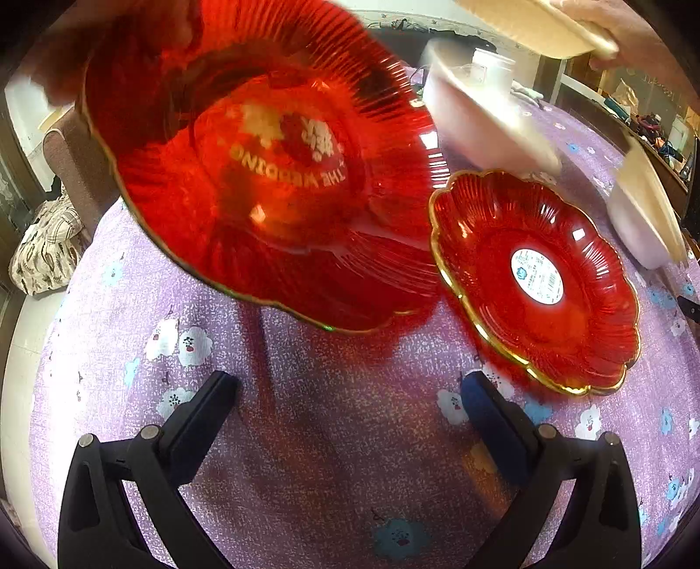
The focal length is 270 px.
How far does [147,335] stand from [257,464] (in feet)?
0.293

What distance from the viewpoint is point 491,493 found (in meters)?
0.078

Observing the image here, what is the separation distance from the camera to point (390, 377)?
0.110 metres

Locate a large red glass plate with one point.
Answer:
(262, 174)

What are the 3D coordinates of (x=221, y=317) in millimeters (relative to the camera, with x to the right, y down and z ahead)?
(-62, 11, 120)

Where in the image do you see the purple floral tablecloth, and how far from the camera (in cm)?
(306, 437), 9.5 cm

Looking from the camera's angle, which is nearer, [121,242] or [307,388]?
[307,388]

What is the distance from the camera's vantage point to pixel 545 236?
15.2 cm

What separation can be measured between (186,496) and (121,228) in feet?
0.654

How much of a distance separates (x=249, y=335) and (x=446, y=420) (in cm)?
9.5

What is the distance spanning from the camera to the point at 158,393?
9.8 cm

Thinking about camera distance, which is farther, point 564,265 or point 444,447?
point 564,265

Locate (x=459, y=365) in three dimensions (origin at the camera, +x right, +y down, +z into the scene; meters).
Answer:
(0.050, 0.032, 0.113)

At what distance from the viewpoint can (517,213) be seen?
15.5 centimetres

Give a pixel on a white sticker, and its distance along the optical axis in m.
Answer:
(536,285), 0.136 m

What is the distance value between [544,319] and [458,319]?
5.8 centimetres

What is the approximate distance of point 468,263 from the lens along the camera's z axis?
137 millimetres

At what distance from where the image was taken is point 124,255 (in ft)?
0.465

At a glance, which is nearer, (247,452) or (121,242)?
(247,452)

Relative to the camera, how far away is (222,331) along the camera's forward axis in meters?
0.116
